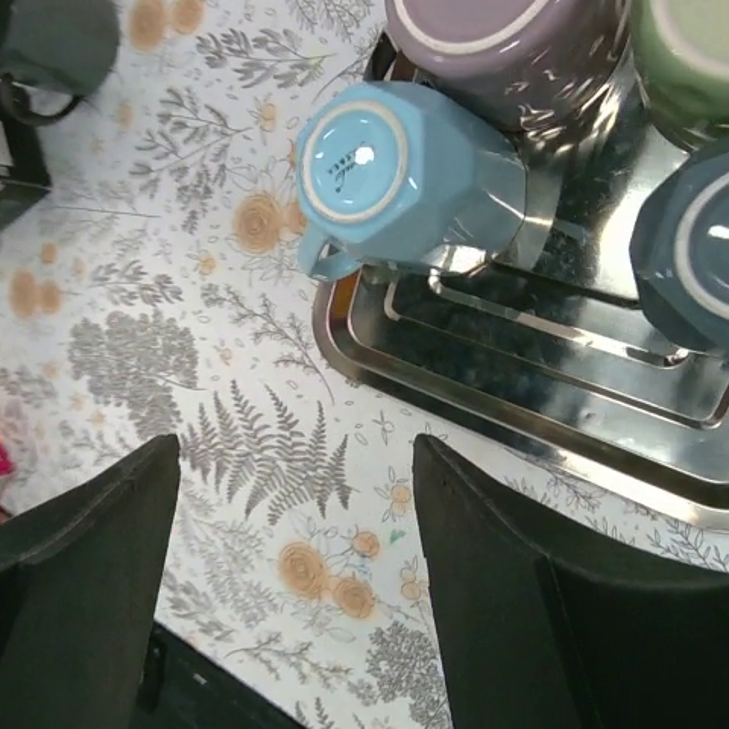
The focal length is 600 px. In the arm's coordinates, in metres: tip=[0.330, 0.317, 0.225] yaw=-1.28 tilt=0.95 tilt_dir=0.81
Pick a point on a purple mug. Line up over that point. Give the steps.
Purple mug: pixel (523, 61)
Spot straight below the gripper: (519, 377)
Gap right in the image ≈ 0.019 m
Gap up in the image ≈ 0.130 m
Image right, in the arm's axes = (cos(yaw), sin(yaw)) = (cos(-1.28), sin(-1.28)) = (0.287, -0.958)
Image up, in the arm's axes = (-sin(yaw), cos(yaw)) = (0.958, 0.287)
Move = gap right × image right + gap up × image up = 0.019 × (0.287, -0.958) + 0.130 × (0.958, 0.287) = (0.130, 0.019) m
New position = tip + move = (0.330, 0.317) + (0.130, 0.019) = (0.460, 0.336) m
Length of the move = √(0.130² + 0.019²) = 0.131 m
Lined up to begin with (within 0.02 m)? 0.131 ≥ 0.02, so no
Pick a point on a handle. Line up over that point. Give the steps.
Handle: pixel (310, 266)
Spot straight below the gripper: (519, 377)
Gap right in the image ≈ -0.089 m
Gap up in the image ≈ 0.058 m
Image right, in the arm's axes = (cos(yaw), sin(yaw)) = (cos(-1.28), sin(-1.28)) = (0.287, -0.958)
Image up, in the arm's axes = (-sin(yaw), cos(yaw)) = (0.958, 0.287)
Move = gap right × image right + gap up × image up = -0.089 × (0.287, -0.958) + 0.058 × (0.958, 0.287) = (0.030, 0.102) m
New position = tip + move = (0.330, 0.317) + (0.030, 0.102) = (0.360, 0.419) m
Length of the move = √(0.030² + 0.102²) = 0.106 m
Lined up to begin with (within 0.02 m)? 0.106 ≥ 0.02, so no
